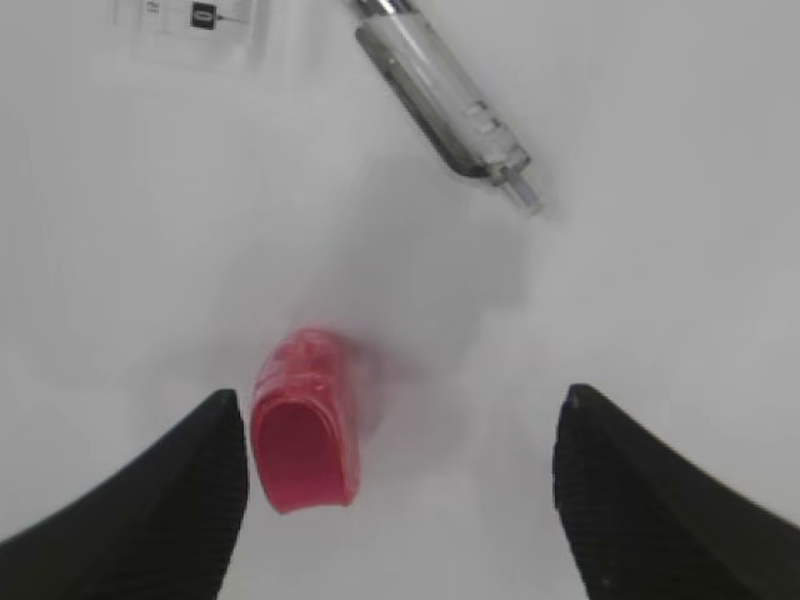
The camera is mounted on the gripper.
How far across, left or right, is the grey pen located at x=440, y=94 from the jaws? -> Right by 11 millimetres.
In the wrist-mounted camera's picture, how far above or below the tool's aim does the grey pen located at x=440, y=94 appear? -> Up by 53 millimetres.
How far forward must the end effector still travel before its fingertips draw level with the grey pen located at x=440, y=94? -> 42 millimetres.
